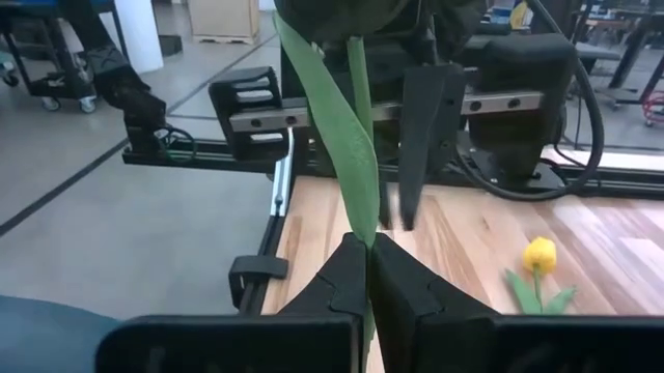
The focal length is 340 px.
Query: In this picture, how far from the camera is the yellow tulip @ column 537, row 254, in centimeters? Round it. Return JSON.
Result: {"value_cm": 37}
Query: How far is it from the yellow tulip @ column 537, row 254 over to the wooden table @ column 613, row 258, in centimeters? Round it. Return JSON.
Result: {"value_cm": 13}
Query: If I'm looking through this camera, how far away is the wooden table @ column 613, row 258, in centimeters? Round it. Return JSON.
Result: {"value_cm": 42}
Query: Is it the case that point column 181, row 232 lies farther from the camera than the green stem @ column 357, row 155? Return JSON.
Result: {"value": true}
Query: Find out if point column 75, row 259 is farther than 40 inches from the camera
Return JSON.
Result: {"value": true}
